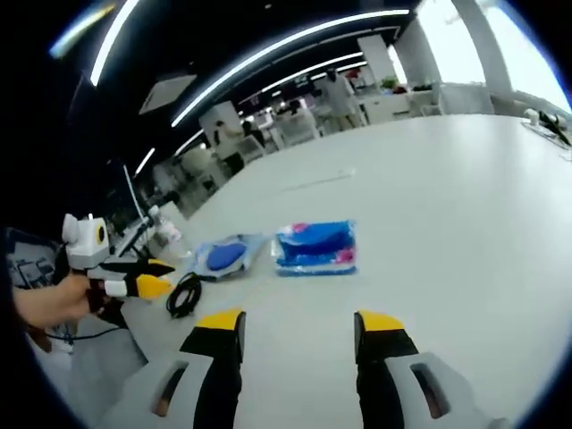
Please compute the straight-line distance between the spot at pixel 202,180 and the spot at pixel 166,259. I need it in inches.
175 inches

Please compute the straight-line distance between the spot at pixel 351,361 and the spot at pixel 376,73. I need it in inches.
240 inches

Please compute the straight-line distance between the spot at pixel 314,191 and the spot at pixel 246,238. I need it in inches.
8 inches

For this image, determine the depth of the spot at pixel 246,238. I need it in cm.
40 centimetres

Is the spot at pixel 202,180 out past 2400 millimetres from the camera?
yep

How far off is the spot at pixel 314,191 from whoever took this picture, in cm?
47 centimetres

